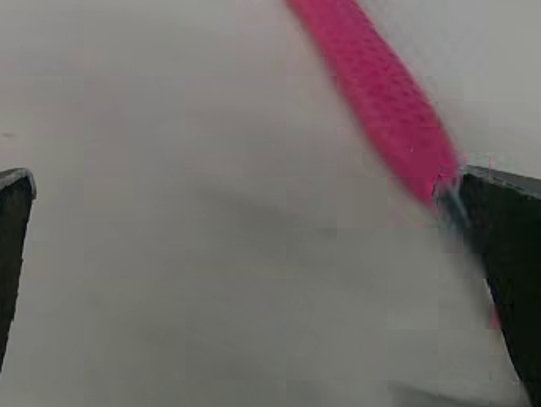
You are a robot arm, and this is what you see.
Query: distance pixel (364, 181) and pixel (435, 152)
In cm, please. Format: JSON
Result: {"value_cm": 2.1}
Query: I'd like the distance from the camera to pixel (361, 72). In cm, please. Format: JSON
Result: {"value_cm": 19.8}
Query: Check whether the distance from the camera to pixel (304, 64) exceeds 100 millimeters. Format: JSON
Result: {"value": true}
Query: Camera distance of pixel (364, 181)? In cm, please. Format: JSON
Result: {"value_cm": 18.6}
